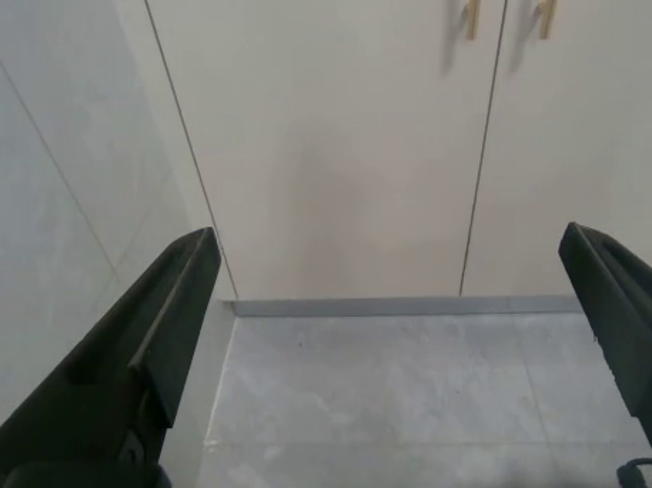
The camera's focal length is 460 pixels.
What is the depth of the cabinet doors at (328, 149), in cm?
63.2
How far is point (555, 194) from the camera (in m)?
0.68
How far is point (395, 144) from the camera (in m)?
0.62
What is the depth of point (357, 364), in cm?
87.4
